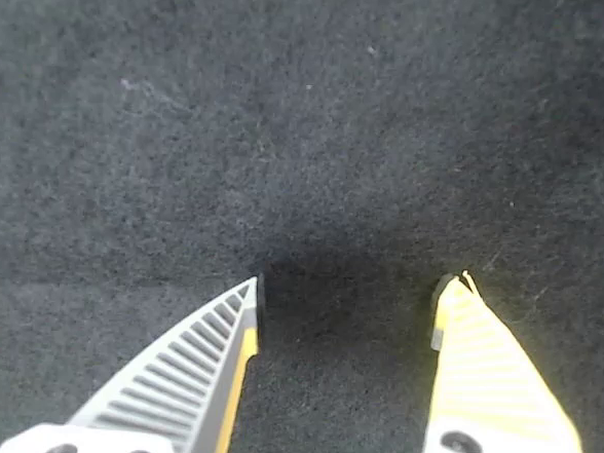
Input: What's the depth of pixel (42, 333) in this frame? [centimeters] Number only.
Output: 13.1
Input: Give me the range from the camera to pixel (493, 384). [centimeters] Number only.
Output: 8.8
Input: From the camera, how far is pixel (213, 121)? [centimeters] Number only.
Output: 10.7
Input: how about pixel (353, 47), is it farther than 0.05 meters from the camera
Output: yes
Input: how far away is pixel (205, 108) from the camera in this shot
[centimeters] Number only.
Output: 10.6
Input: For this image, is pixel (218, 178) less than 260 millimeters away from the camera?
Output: yes
